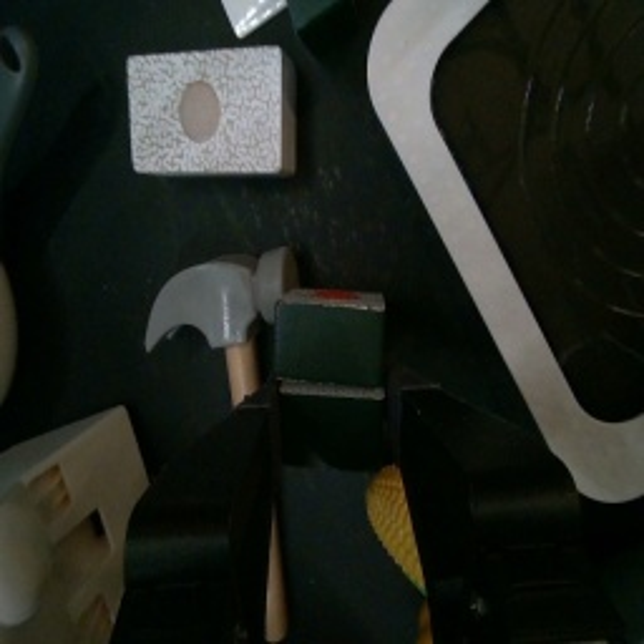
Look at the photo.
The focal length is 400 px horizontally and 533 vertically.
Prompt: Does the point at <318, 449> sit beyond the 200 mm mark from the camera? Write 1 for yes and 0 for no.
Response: 0

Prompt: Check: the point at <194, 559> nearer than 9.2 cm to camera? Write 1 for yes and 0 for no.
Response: 1

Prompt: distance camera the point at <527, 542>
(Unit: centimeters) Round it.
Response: ~7 cm

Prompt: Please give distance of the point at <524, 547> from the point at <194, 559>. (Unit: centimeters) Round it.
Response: ~6 cm

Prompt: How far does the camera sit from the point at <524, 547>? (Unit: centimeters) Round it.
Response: ~7 cm

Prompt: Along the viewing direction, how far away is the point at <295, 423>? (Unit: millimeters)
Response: ~129 mm

